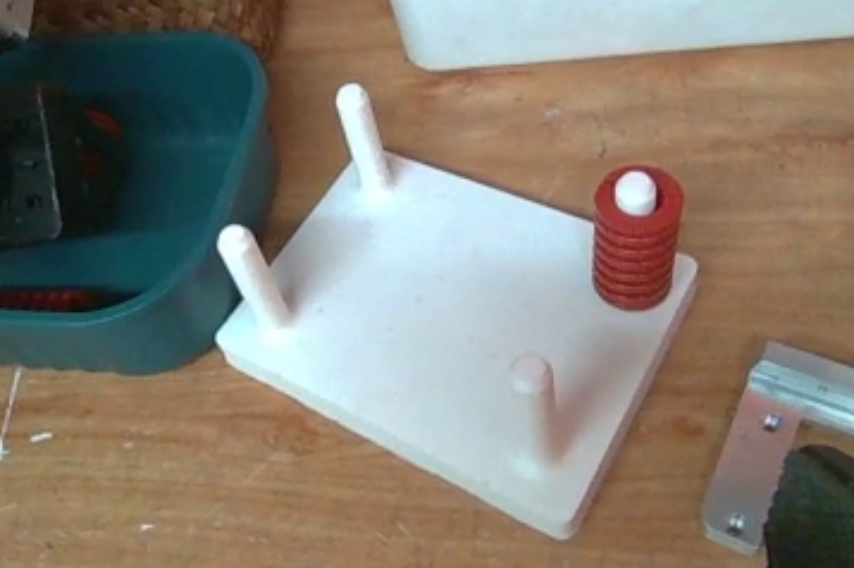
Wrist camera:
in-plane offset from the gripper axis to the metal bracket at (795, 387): right: 15.9cm, down: 13.7cm
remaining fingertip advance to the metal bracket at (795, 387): 18.4cm
